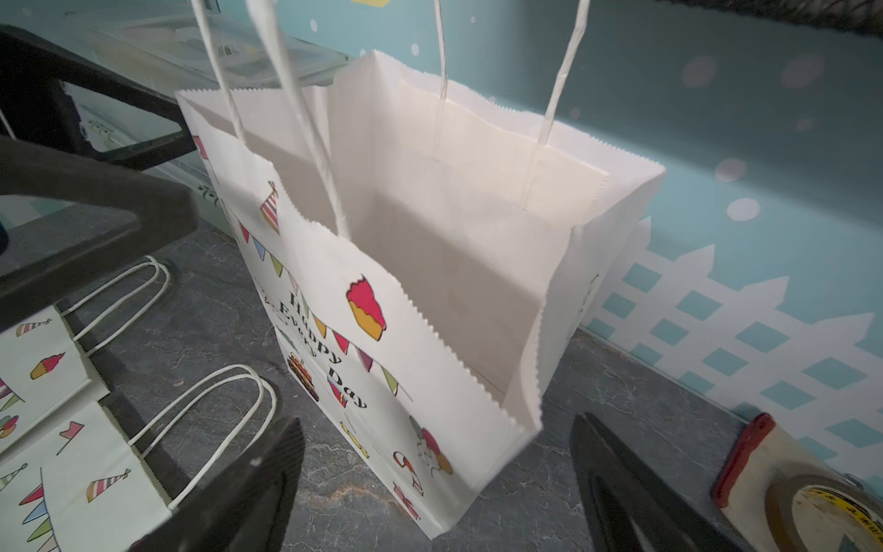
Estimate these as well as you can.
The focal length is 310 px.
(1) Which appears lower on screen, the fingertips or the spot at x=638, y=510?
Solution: the spot at x=638, y=510
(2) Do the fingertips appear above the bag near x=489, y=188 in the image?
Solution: no
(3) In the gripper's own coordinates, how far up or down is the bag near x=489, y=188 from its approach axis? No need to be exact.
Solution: 0.04 m up
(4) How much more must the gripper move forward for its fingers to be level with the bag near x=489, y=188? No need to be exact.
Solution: 0.15 m
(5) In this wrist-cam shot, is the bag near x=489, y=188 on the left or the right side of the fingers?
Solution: right
